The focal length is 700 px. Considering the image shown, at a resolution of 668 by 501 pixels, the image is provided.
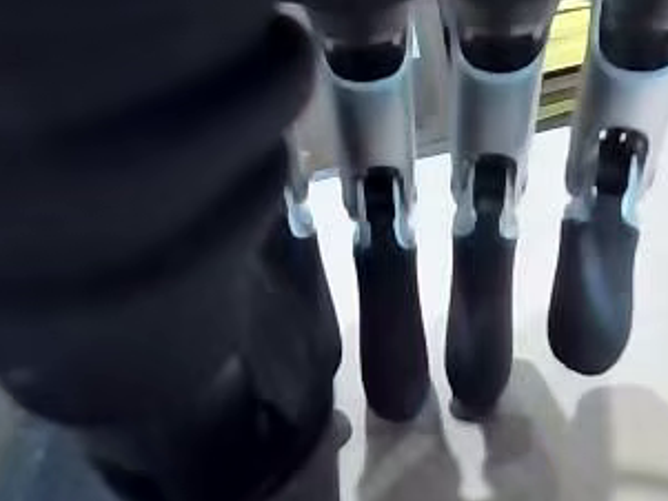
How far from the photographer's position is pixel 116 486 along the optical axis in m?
0.081

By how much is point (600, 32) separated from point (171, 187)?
0.079 m

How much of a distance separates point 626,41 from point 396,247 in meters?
0.049

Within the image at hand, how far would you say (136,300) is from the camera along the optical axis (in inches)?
2.53

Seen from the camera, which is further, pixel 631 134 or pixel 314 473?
pixel 631 134

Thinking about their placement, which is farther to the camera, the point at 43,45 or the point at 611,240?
the point at 611,240

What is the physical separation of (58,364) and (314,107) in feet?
0.299

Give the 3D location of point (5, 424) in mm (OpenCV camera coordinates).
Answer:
(-67, 36, 143)

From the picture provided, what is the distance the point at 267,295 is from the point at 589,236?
0.062 metres

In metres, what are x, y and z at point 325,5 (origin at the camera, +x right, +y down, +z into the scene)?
(-0.001, -0.029, 0.088)

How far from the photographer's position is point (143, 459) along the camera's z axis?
0.076 m

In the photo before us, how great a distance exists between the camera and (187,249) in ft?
0.213

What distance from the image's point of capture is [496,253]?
0.416 feet

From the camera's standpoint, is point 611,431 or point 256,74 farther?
point 611,431

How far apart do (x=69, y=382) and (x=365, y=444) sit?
3.12 inches

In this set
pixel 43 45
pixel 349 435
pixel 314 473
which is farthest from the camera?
pixel 349 435

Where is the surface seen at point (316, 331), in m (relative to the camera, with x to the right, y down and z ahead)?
(-0.003, 0.013, 0.107)

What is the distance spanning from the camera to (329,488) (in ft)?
0.270

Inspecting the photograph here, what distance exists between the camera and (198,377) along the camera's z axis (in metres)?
0.074

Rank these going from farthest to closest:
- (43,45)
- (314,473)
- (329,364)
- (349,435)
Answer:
(349,435)
(329,364)
(314,473)
(43,45)

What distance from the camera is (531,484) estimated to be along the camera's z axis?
0.113 meters

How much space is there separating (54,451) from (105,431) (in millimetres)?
58

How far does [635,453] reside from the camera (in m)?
0.113
